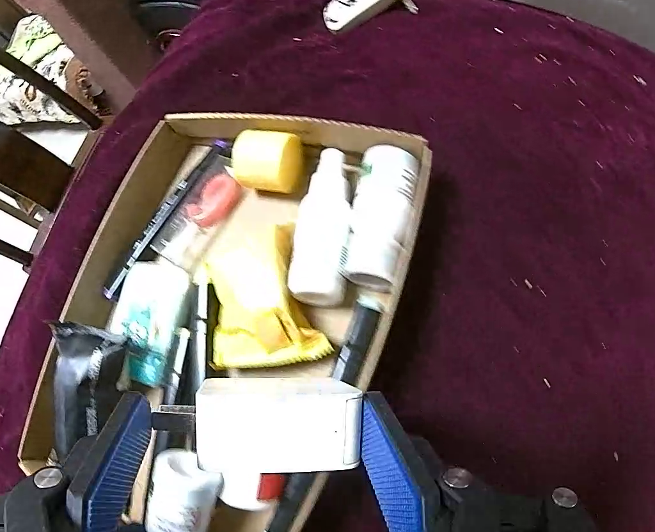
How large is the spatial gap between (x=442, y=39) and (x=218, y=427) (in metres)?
0.348

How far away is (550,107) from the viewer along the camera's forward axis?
25.6cm

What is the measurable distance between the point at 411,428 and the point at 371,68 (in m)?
0.275

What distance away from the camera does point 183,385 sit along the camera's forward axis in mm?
222

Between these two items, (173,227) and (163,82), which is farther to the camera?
(163,82)

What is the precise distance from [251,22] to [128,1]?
108.4 cm

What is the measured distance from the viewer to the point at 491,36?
0.292m

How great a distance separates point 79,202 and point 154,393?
213 millimetres

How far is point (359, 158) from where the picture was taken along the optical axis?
25.5 centimetres

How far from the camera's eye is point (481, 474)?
0.187 metres

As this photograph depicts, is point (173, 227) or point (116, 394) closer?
point (116, 394)

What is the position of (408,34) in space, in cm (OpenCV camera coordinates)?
(8.3, -21.1, 31.1)

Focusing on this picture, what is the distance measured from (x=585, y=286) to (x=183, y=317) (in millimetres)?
259

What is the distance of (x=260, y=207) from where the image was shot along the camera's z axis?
0.276m

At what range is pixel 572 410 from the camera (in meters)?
0.187

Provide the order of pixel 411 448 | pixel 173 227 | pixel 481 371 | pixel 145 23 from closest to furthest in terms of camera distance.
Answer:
pixel 411 448 → pixel 481 371 → pixel 173 227 → pixel 145 23

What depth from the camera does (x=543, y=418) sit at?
7.47 inches

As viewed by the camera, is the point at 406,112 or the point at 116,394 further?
the point at 406,112

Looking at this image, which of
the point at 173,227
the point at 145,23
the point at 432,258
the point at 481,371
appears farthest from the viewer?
the point at 145,23

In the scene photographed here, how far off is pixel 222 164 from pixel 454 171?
0.168 m

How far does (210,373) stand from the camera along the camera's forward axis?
0.733 ft

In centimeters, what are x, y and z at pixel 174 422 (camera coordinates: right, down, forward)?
(-4.9, 5.2, 11.5)

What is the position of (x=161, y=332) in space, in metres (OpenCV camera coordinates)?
(-0.105, 0.042, 0.231)
